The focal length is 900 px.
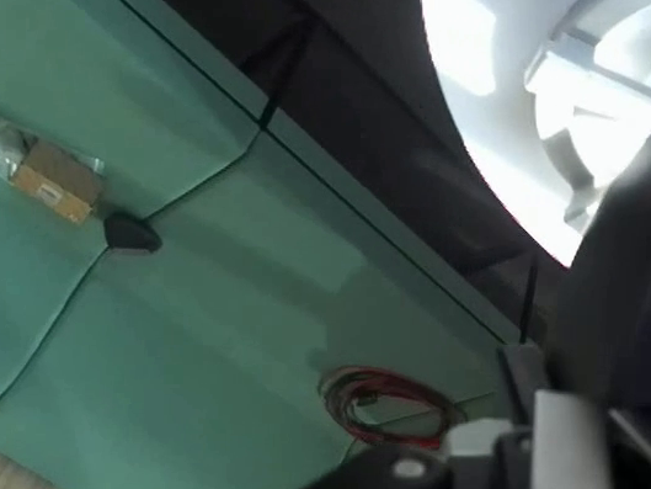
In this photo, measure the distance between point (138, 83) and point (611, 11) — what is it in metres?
1.303

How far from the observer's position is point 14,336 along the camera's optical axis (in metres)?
1.785

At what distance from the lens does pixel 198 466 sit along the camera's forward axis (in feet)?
6.442

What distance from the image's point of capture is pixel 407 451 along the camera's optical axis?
11.9 cm

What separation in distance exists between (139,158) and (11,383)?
0.512 m

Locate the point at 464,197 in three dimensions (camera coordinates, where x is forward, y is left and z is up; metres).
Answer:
(2.096, -0.326, 0.109)

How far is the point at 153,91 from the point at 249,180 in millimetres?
230

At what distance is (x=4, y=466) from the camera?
1.819m

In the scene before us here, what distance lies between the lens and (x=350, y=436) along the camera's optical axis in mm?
2222

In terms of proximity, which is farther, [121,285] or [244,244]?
[121,285]

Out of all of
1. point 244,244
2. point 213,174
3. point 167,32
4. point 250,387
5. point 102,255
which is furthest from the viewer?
point 250,387

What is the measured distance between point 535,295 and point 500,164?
5.994ft

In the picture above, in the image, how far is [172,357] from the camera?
1973mm

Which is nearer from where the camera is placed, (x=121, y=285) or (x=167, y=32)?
(x=167, y=32)

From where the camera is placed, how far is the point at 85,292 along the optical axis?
1.886 meters

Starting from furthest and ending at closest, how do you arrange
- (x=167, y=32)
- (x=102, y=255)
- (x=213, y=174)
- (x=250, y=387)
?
(x=250, y=387) > (x=102, y=255) > (x=213, y=174) > (x=167, y=32)

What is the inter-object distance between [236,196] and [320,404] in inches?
26.51

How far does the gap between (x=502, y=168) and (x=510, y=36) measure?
0.066 m

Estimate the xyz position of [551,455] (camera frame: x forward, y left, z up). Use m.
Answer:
(0.120, -0.031, -0.029)

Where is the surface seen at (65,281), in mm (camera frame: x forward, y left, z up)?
(1856, 521, -76)

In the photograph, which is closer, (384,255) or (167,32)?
(167,32)

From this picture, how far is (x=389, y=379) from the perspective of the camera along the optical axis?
1989 millimetres

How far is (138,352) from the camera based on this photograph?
193.0cm
